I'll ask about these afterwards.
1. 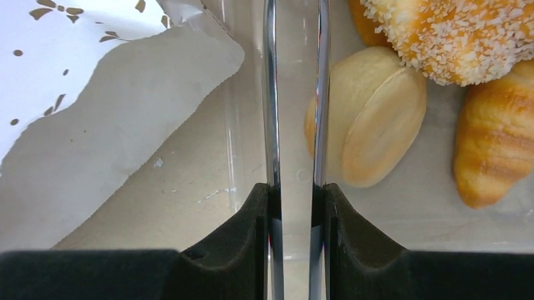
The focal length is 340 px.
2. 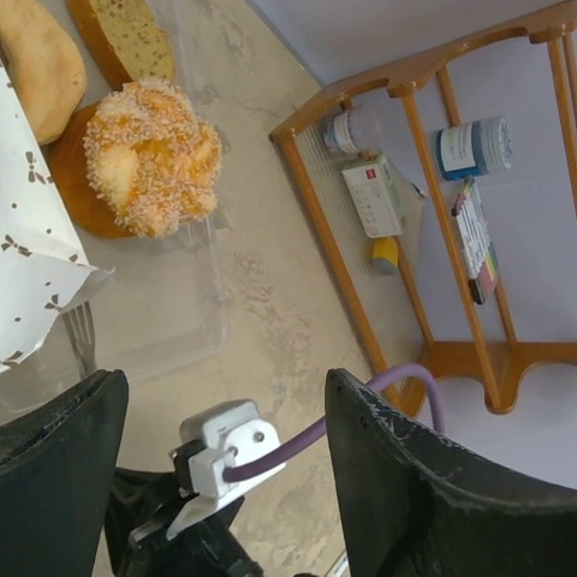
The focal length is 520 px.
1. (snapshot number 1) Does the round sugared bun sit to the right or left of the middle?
right
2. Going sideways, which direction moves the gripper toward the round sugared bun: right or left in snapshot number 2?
left
